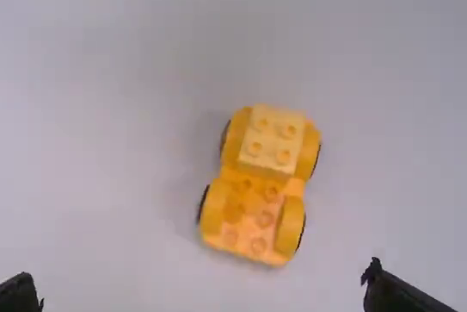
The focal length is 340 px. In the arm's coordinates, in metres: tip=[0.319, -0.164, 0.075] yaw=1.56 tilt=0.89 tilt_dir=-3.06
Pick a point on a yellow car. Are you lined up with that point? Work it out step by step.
Yellow car: at (266, 190)
Spot straight below the gripper: (223, 305)
Gap right in the picture ≈ 0.028 m
Gap up in the picture ≈ 0.061 m
Picture right, in the arm's axes = (cos(yaw), sin(yaw)) = (cos(1.56), sin(1.56)) = (0.011, 1.000)
Picture up, in the arm's axes = (-sin(yaw), cos(yaw)) = (-1.000, 0.011)
Move = gap right * picture right + gap up * picture up = 0.028 * (0.011, 1.000) + 0.061 * (-1.000, 0.011) = (-0.061, 0.029) m
Goal = tip + move = (0.319, -0.164) + (-0.061, 0.029) = (0.258, -0.135) m
Length of the move = sqrt((-0.061)^2 + 0.029^2) = 0.068 m
Lined up (within 0.02 m)? 0.068 >= 0.02, so no
